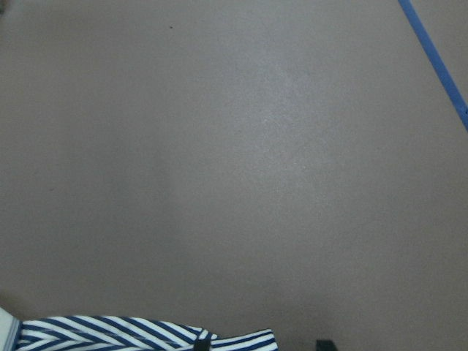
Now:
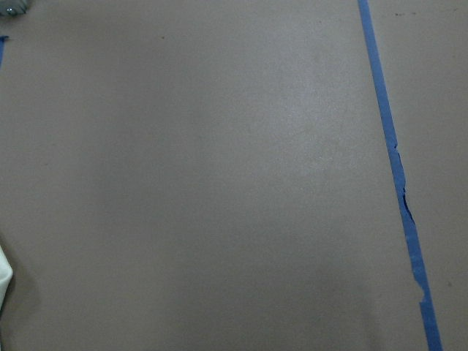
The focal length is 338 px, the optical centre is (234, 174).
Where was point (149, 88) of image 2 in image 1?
[166, 85]
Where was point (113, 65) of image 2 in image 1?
[118, 65]
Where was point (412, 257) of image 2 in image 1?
out of view
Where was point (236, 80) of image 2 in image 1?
[267, 64]
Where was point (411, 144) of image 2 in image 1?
out of view
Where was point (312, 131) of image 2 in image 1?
[369, 109]
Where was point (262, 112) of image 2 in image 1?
[305, 96]
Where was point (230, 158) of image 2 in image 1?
[281, 151]
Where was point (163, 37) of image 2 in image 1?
[172, 29]
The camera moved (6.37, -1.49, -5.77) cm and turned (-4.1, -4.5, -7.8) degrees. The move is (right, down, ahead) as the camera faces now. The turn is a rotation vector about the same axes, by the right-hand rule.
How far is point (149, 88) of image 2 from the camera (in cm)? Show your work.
In image 1: (166, 85)
Lens distortion: small
Corrected for the turn = (166, 85) rotated by (4.1, 4.5, 7.8) degrees = (206, 53)
Disparity in x = 206 - 149 = 57 px
Pixels from centre = 206 - 234 = -28 px
Depth = (focal length * move right - pixels from centre * move ahead) / disparity = (338 * 6.37 - (-28) * (-5.77)) / 57 = (2153.06 - 161.56) / 57 = 1991.5 / 57 = 34.9 cm
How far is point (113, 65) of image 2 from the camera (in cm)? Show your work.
In image 1: (118, 65)
Lens distortion: small
Corrected for the turn = (118, 65) rotated by (4.1, 4.5, 7.8) degrees = (162, 27)
Disparity in x = 162 - 113 = 49 px
Pixels from centre = 162 - 234 = -72 px
Depth = (focal length * move right - pixels from centre * move ahead) / disparity = (338 * 6.37 - (-72) * (-5.77)) / 49 = (2153.06 - 415.44) / 49 = 1737.62 / 49 = 35.5 cm
